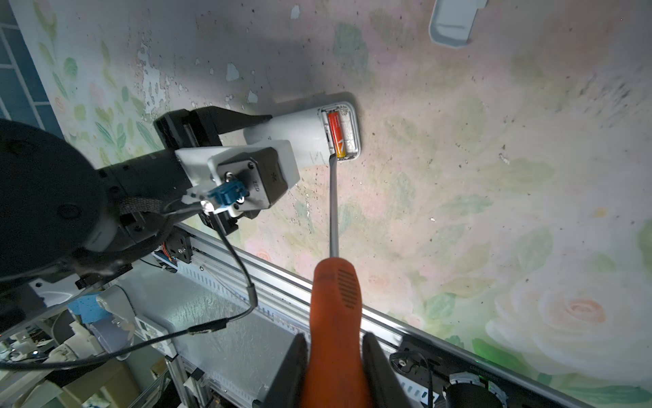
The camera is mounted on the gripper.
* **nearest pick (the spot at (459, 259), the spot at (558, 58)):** The spot at (558, 58)
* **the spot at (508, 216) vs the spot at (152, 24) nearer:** The spot at (508, 216)
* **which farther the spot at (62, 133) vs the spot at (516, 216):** The spot at (62, 133)
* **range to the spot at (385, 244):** 27.6 centimetres
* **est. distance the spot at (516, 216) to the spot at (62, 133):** 81.2 centimetres
